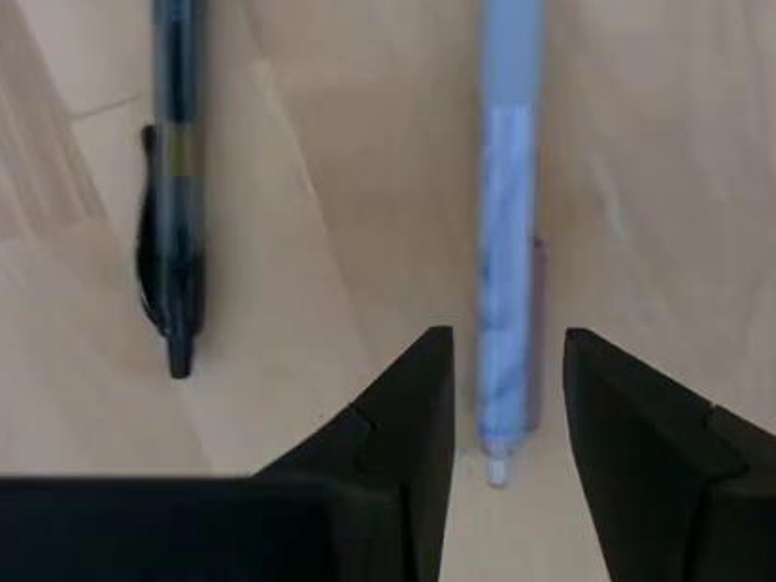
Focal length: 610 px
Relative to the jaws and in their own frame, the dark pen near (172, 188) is 67mm left, 23mm up and 26mm forward.
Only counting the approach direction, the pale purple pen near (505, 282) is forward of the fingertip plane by 20mm.
